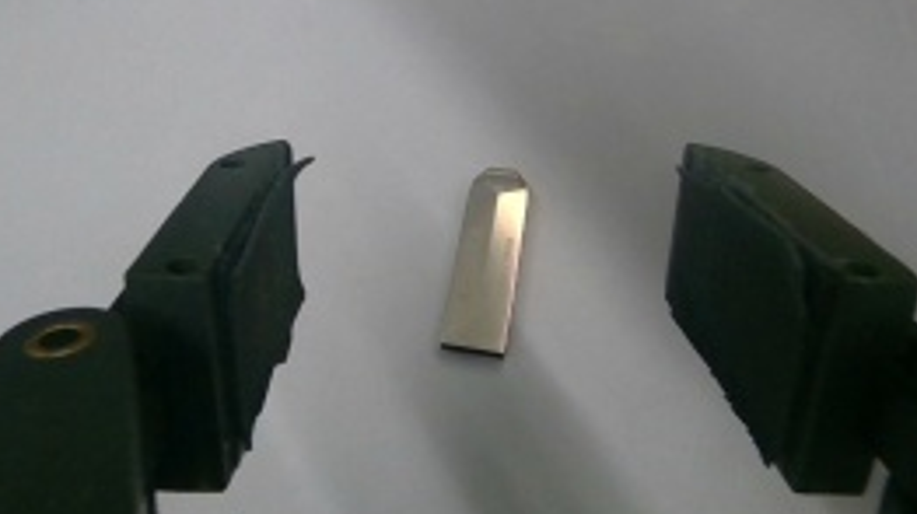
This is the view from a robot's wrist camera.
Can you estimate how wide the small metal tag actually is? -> 1.2 centimetres.
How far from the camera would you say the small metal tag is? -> 14.8 centimetres.
